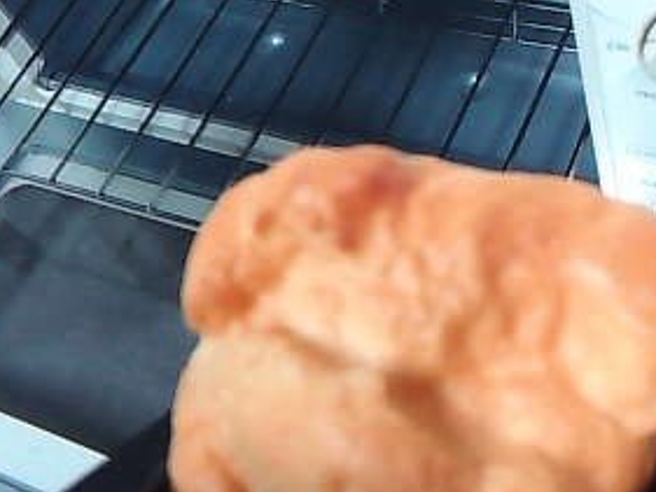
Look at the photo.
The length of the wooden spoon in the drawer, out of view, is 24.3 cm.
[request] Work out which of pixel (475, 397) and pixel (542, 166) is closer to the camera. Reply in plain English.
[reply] Pretty sure it's pixel (475, 397).
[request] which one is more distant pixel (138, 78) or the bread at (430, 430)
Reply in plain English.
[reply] Pixel (138, 78) is further.
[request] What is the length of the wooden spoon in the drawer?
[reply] The wooden spoon in the drawer is 24.3 cm long.
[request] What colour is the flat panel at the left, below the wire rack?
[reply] The flat panel at the left is dark grey.
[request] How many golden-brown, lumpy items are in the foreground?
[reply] Just one
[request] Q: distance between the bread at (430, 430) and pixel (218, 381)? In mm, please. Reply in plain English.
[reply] Looks like 20mm.
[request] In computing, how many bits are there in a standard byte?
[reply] Eight bits
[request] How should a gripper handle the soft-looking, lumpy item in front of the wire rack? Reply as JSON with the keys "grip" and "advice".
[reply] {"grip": "gentle", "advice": "Hold it by its sides with light pressure so it isn't crushed, and keep it clear of the rack wires."}
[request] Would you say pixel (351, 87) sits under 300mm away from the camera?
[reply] no
